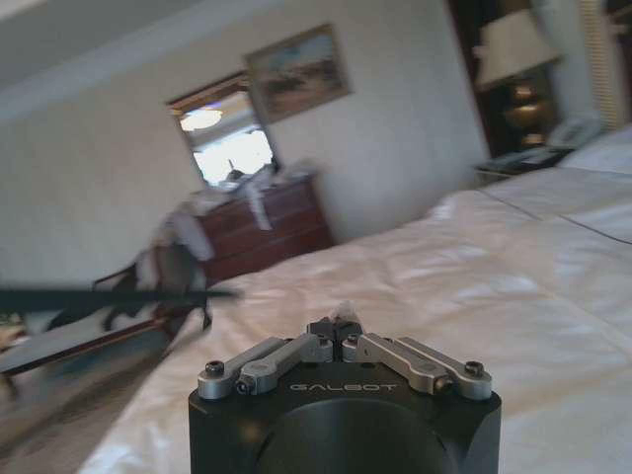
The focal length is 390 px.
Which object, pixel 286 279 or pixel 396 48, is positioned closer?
pixel 286 279

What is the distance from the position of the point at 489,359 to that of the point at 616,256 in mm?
322

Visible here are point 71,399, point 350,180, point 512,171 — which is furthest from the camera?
point 350,180

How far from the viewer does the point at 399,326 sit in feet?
2.888

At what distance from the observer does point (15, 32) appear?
259.6cm

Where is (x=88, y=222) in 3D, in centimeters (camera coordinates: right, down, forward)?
(-216.6, -16.8, 371.9)

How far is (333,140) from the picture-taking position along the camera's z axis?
3524 millimetres

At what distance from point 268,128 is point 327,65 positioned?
0.755 metres

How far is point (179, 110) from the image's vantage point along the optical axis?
3.425 meters

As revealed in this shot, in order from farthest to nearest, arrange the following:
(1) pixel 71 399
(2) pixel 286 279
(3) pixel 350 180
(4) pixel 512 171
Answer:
(3) pixel 350 180
(1) pixel 71 399
(4) pixel 512 171
(2) pixel 286 279

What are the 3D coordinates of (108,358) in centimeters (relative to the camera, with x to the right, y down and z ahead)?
(-183.9, 107.5, 346.1)

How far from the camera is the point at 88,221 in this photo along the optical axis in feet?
12.194

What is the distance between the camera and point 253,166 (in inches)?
139.61

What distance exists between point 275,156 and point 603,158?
261.9 cm

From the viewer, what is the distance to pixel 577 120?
197.7cm

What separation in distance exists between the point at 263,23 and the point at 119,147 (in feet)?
5.610

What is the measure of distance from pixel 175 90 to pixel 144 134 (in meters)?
0.495

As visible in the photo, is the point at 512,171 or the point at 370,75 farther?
the point at 370,75

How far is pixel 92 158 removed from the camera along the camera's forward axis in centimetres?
357.7

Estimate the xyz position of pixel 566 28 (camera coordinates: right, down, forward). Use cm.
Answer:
(132.7, -110.7, 199.9)

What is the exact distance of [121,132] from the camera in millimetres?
3520

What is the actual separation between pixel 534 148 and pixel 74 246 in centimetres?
397.9
